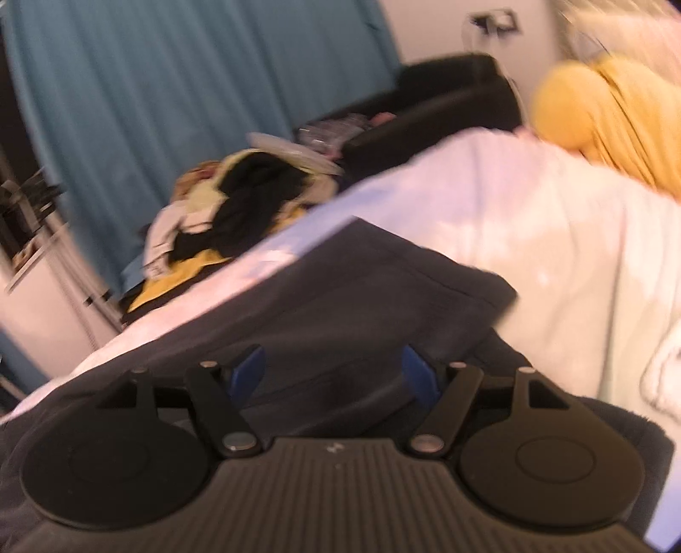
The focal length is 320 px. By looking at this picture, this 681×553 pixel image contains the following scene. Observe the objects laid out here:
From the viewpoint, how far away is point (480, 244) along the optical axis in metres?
0.28

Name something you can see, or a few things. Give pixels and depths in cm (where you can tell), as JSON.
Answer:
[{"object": "yellow cushion", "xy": [596, 106]}, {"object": "bed cover", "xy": [553, 221], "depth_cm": 26.0}]

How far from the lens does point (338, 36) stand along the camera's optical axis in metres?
1.25

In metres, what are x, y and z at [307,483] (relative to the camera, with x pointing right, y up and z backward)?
(-0.005, -0.037, -0.048)

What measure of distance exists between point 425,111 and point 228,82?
2.976 feet

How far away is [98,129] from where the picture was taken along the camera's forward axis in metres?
0.99

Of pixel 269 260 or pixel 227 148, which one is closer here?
pixel 269 260

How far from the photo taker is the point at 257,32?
1.09 meters

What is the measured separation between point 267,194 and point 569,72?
88.5 centimetres

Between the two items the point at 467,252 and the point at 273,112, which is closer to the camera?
the point at 467,252

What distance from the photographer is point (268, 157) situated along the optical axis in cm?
101.1

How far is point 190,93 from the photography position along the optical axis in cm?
111.9

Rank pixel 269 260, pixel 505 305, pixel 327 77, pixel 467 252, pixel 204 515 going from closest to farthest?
pixel 204 515, pixel 505 305, pixel 467 252, pixel 269 260, pixel 327 77

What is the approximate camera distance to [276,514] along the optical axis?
0.133 feet

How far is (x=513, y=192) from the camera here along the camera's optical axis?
1.044 ft

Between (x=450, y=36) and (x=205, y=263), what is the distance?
1.33 metres

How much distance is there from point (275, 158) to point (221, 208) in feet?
0.88

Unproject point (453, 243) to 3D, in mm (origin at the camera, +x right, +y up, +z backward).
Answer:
(115, 31, -293)
